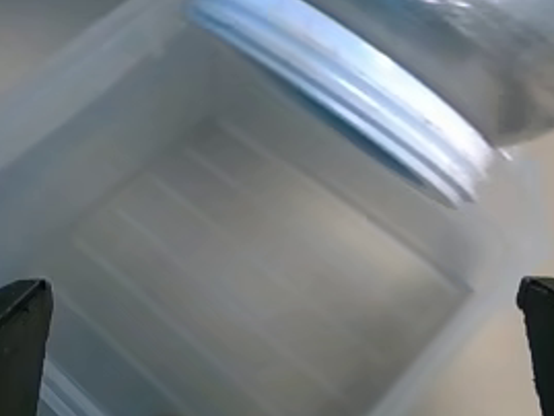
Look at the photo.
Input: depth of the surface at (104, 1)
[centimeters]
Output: Approx. 27.4 cm
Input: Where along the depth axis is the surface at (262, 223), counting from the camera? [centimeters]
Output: Approx. 21.9 cm
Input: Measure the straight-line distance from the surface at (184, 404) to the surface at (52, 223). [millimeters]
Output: Approx. 65 mm
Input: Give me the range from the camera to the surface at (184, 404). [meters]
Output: Approx. 0.187 m
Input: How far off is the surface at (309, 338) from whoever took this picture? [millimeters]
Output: Approx. 198 mm
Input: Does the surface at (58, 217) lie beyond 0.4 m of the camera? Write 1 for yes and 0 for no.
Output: 0
